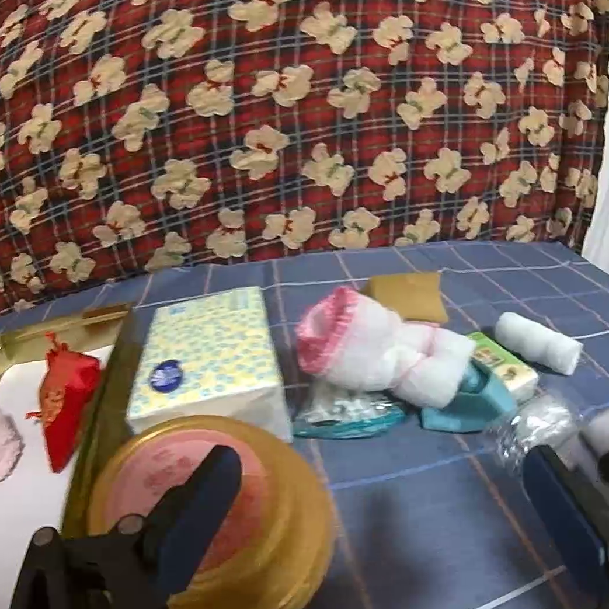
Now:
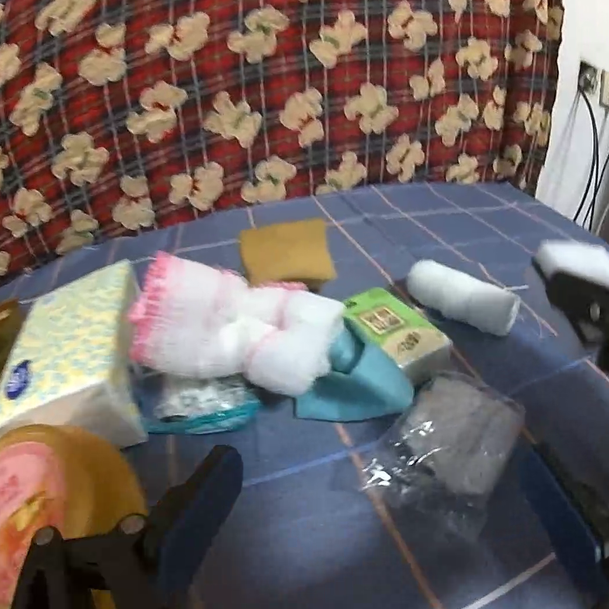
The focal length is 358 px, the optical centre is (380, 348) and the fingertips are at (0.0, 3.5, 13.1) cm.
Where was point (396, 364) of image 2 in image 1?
[507, 390]
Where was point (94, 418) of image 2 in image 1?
[255, 417]
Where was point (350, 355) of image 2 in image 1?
[476, 381]
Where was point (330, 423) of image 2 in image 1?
[450, 434]
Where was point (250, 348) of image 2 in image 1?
[406, 369]
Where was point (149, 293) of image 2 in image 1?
[341, 317]
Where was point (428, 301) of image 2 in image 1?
[511, 346]
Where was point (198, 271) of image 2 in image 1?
[376, 307]
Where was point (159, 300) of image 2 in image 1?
[349, 323]
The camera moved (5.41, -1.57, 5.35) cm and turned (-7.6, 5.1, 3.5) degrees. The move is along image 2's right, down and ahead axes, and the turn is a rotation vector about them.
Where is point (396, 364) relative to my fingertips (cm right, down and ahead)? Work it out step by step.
In image 1: (507, 390)
Lens distortion: too large to triangulate
Depth by eye ≈ 16.8 cm
Right of the camera = (x − centre x) × depth ÷ focal length = (396 − 380) × 16.8 ÷ 358 = 0.8 cm
Down from the camera = (y − centre y) × depth ÷ focal length = (364 − 348) × 16.8 ÷ 358 = 0.8 cm
Offset = (right, down, depth) − fingertips = (0.8, 0.8, 16.8) − (0.0, 3.5, 13.1) = (0.8, -2.7, 3.7) cm
Is that point where the fingertips would close? no
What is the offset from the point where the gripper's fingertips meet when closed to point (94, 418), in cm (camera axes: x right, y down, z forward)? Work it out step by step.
In image 1: (255, 417)
Lens distortion: too large to triangulate
Depth by eye ≈ 13.0 cm
Right of the camera ≈ -13.9 cm
Down from the camera ≈ 3.4 cm
Offset = (right, down, depth) − fingertips = (-13.9, 3.4, 13.0) − (0.0, 3.5, 13.1) = (-13.9, -0.1, -0.1) cm
Is that point where the fingertips would close? no
